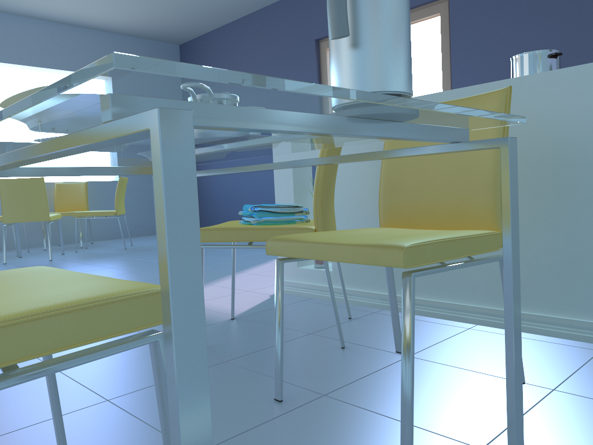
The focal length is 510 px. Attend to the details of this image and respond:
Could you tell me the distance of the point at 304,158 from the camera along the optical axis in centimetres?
228

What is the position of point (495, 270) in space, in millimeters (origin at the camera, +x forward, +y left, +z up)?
(1690, -655, -157)

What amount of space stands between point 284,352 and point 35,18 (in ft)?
18.4

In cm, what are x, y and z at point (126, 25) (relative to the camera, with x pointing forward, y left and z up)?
(600, 199, 230)

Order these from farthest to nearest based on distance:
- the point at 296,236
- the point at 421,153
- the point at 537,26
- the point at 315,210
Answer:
the point at 537,26, the point at 315,210, the point at 296,236, the point at 421,153

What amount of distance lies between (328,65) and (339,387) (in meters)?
4.32

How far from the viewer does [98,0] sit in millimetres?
5194

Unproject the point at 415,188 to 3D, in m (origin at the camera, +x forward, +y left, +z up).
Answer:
(1.33, -0.31, 0.09)

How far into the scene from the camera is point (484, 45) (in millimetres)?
3895

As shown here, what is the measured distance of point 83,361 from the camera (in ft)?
1.73

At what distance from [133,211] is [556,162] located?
5.67 m

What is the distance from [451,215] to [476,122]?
46 centimetres

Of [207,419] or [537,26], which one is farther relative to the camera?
[537,26]

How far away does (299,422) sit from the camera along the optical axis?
107 cm

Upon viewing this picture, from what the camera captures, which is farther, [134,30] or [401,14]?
[134,30]

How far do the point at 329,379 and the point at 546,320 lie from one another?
74 cm

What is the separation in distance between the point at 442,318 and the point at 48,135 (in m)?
1.49

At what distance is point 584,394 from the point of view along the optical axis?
1140 millimetres

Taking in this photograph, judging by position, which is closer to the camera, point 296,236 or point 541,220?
point 296,236

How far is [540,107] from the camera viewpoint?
61.0 inches

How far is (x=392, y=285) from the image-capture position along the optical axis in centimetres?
144

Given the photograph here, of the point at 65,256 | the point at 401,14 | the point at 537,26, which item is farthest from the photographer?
the point at 65,256

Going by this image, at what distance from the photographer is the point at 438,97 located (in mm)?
1790
